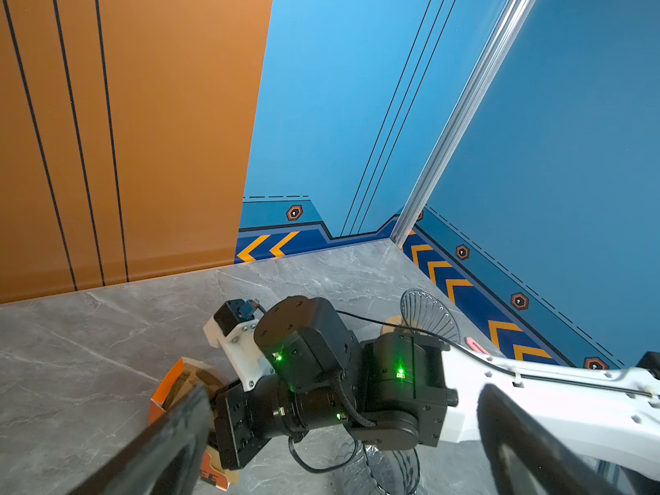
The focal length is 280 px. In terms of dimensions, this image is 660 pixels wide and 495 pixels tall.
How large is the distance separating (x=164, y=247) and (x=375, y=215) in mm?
581

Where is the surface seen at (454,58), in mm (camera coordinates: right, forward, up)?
(311, 666, 440)

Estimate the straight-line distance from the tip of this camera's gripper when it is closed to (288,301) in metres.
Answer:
0.176

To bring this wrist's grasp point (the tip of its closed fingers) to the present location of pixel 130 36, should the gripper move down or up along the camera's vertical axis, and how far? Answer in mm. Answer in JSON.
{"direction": "up", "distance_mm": 296}

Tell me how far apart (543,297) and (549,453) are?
2.633 feet

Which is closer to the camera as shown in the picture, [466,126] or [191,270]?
[191,270]

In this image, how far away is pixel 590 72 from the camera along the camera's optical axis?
0.571 m

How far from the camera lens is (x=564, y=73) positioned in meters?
0.605

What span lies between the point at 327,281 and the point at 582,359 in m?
0.642

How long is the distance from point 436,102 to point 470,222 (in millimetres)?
338

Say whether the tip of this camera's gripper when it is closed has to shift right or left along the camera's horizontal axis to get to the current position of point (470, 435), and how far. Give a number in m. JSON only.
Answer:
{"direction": "right", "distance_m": 0.110}

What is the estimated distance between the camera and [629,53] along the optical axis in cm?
52.4

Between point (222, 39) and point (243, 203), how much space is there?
278 mm

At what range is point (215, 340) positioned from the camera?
32.4 centimetres

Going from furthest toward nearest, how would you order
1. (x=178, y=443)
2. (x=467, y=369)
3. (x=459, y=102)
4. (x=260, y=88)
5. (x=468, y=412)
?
1. (x=459, y=102)
2. (x=260, y=88)
3. (x=467, y=369)
4. (x=468, y=412)
5. (x=178, y=443)

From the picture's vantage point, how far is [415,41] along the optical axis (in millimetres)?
579

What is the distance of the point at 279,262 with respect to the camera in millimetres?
706

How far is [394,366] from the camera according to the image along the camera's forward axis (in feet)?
0.810

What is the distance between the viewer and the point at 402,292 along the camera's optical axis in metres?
0.773

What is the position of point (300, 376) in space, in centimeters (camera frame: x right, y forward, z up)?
(-2.5, 24.0, -10.3)

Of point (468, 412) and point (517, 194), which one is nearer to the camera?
point (468, 412)

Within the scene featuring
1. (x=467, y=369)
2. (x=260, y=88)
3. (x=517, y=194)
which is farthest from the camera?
(x=517, y=194)

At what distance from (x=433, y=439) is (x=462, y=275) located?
717 mm

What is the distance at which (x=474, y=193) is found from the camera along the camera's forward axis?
0.796m

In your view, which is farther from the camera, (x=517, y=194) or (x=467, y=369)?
(x=517, y=194)

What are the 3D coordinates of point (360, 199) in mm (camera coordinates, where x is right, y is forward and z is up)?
(91, 802, 132)

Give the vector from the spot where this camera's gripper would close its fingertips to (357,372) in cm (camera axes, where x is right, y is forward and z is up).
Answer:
(2.1, 16.1, -5.8)
